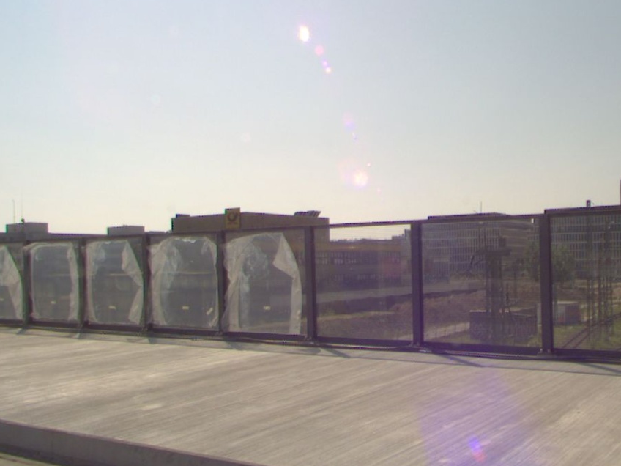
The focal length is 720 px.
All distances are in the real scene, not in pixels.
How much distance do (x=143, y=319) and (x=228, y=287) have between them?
2.24 m

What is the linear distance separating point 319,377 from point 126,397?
209 centimetres

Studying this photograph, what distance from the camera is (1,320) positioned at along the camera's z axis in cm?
1747

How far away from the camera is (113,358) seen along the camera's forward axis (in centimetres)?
1069

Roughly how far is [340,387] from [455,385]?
123 cm

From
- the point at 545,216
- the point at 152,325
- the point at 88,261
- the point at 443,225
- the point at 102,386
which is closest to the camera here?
the point at 102,386

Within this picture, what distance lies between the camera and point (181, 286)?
539 inches

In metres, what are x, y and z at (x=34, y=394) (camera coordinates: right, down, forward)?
(-3.00, 1.72, 8.34)

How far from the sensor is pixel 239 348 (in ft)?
37.1

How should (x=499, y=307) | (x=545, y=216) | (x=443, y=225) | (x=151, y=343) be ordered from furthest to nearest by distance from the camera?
(x=499, y=307), (x=151, y=343), (x=443, y=225), (x=545, y=216)

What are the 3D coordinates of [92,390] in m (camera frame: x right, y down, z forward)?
(-2.40, 1.70, 8.38)

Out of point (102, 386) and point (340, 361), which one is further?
point (340, 361)

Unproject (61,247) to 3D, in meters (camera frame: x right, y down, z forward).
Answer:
(-5.26, 0.32, 16.31)

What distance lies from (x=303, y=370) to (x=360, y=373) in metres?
0.77

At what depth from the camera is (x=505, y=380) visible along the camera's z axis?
7.61 metres

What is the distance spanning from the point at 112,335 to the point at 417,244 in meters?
6.37

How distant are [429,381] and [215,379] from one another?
255 cm

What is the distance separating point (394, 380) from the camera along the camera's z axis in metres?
7.91

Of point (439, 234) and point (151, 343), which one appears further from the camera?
point (151, 343)

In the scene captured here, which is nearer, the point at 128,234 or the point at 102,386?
the point at 102,386

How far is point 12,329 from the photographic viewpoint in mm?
15629

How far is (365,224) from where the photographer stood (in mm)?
11038

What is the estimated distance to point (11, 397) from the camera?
26.7ft
